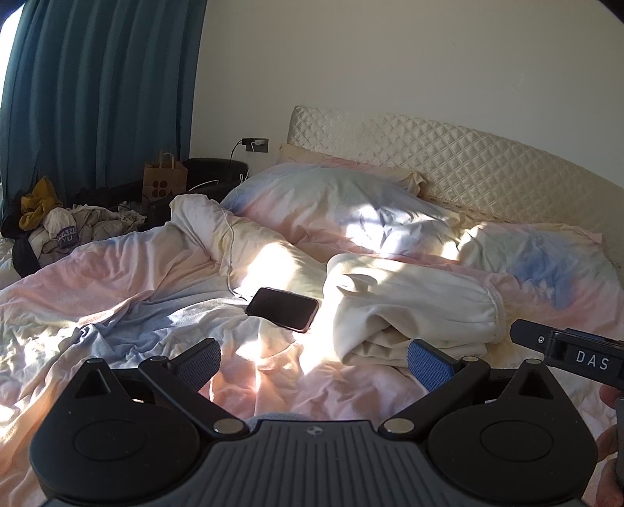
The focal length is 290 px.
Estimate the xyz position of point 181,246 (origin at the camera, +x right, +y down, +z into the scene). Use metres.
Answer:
(-0.401, -0.080, 0.807)

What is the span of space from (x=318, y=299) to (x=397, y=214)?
46.7 centimetres

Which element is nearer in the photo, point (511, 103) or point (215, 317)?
point (215, 317)

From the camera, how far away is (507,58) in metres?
0.825

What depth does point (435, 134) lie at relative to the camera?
107.8 cm

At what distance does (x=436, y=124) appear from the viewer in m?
1.067

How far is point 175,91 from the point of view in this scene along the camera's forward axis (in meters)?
1.617

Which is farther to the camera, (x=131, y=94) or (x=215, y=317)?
(x=131, y=94)

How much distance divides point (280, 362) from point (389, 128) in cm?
112.4

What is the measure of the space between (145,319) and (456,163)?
1228 mm

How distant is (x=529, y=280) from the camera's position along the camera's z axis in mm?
725

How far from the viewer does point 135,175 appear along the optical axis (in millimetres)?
1628

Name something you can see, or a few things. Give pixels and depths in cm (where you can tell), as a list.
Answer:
- paper bag [163, 179]: 157.1 cm
- black phone [282, 308]: 58.4 cm
- cream garment [413, 308]
- teal curtain [101, 89]: 113.6 cm
- quilted headboard [448, 156]: 107.5 cm
- pastel duvet [128, 280]: 59.4 cm

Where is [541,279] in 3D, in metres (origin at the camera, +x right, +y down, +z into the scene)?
(0.732, 0.020, 0.736)

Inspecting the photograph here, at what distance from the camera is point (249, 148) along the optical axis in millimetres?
1628

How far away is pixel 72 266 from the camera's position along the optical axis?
577mm

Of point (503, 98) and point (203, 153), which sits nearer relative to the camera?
point (503, 98)

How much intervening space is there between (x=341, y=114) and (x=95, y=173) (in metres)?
1.506
